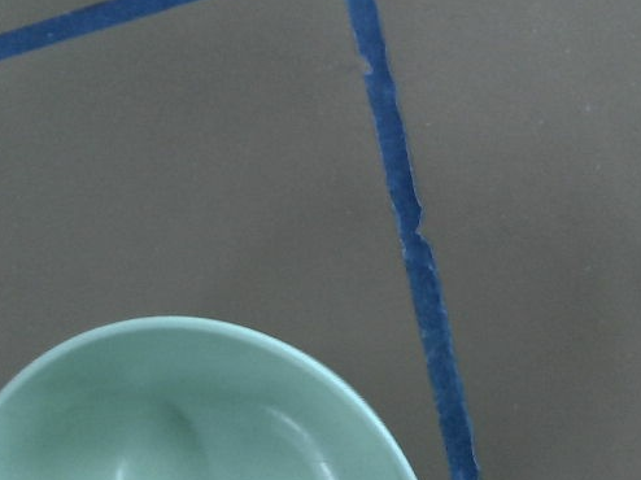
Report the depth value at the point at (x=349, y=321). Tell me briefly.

Depth: 20.1 cm.

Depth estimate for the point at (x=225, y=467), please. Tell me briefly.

The depth is 20.0 cm.

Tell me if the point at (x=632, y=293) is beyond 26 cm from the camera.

no

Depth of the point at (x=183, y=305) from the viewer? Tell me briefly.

Depth: 21.3 cm.

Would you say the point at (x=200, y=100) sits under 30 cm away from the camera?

yes

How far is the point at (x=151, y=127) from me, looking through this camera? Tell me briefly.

Looks like 21.9 cm.

